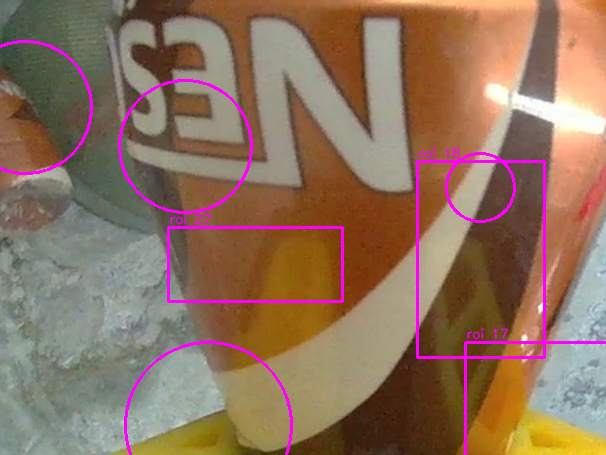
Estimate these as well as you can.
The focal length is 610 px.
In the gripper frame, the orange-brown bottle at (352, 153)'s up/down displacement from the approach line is 56 millimeters up.
